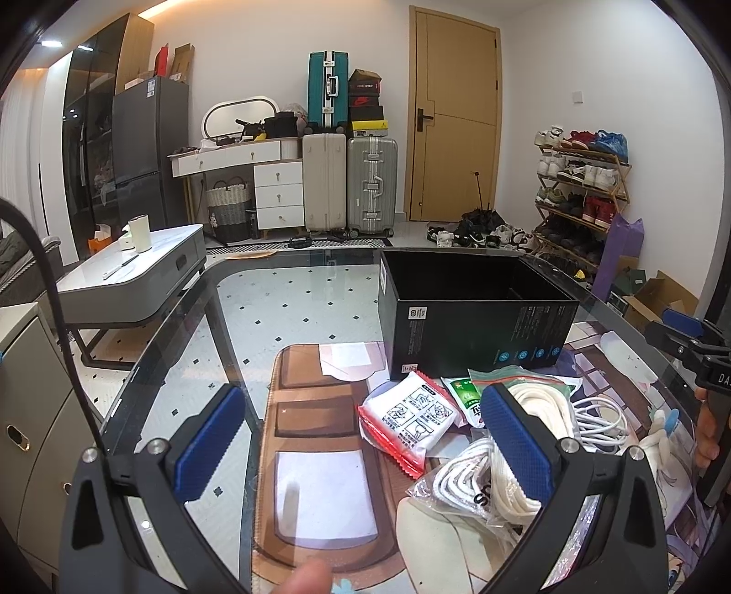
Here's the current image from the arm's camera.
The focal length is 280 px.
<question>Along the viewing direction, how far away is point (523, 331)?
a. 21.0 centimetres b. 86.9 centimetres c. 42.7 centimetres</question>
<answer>a</answer>
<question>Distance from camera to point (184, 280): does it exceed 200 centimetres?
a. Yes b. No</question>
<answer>b</answer>
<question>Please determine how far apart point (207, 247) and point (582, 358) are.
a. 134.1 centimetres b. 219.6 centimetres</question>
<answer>b</answer>
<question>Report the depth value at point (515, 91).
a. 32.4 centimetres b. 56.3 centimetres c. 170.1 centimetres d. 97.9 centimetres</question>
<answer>c</answer>
